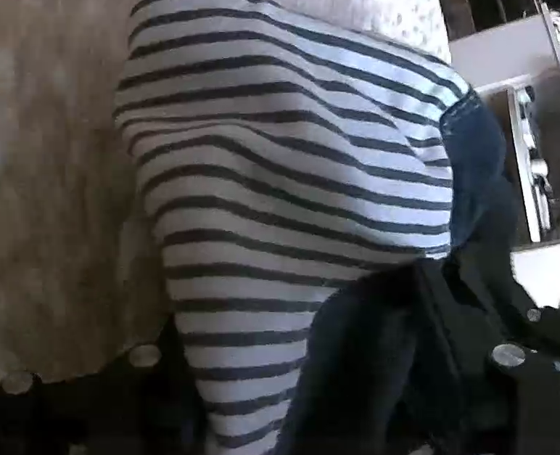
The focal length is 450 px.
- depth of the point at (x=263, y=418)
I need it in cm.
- approx. 9.0 centimeters
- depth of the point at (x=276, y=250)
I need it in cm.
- approx. 9.4 centimeters
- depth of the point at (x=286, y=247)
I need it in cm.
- approx. 9.6 centimeters
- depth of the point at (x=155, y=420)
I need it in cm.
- approx. 7.9 centimeters
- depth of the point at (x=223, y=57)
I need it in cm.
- approx. 9.4 centimeters
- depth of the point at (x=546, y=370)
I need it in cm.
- approx. 7.6 centimeters
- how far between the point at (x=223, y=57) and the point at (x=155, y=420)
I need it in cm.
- approx. 7.8 centimeters
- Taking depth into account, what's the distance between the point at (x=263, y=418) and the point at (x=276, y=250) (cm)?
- approx. 3.7 centimeters
